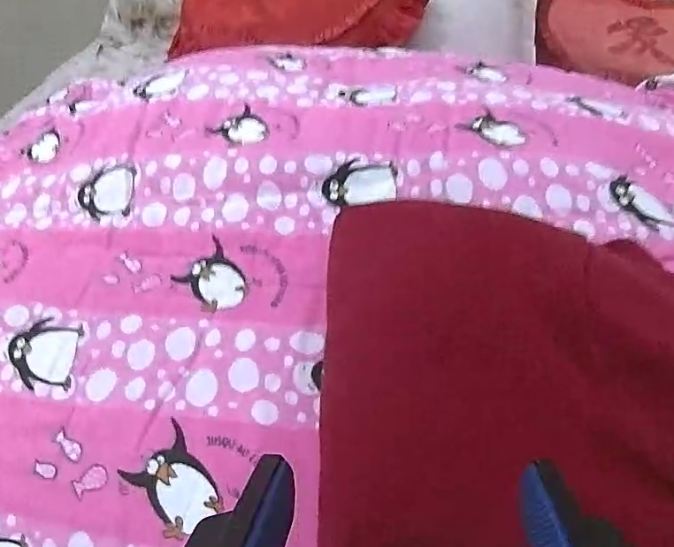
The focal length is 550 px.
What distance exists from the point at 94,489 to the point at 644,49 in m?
0.962

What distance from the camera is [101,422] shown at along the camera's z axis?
0.256 metres

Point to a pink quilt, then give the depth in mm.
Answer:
(77,330), 305 mm

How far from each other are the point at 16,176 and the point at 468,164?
1.209ft

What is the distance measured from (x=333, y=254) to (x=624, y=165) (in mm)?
241

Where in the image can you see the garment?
(537, 445)

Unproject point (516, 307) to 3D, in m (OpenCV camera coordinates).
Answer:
(0.074, 0.014, 0.217)

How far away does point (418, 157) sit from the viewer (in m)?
0.366

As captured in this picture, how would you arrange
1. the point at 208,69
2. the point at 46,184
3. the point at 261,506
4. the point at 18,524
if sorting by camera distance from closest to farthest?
1. the point at 261,506
2. the point at 18,524
3. the point at 46,184
4. the point at 208,69

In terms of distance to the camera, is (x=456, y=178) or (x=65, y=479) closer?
(x=65, y=479)

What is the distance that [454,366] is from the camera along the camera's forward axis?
200 millimetres

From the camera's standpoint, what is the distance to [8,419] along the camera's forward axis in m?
0.256

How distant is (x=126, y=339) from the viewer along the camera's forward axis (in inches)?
11.83

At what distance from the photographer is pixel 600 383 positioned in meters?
0.186

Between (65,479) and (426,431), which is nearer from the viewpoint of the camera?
(426,431)

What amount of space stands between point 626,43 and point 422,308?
82.4cm

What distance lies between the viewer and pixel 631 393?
180 mm

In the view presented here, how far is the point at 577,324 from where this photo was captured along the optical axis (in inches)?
8.18

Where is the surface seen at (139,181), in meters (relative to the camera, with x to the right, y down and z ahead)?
(-0.148, -0.071, 0.384)
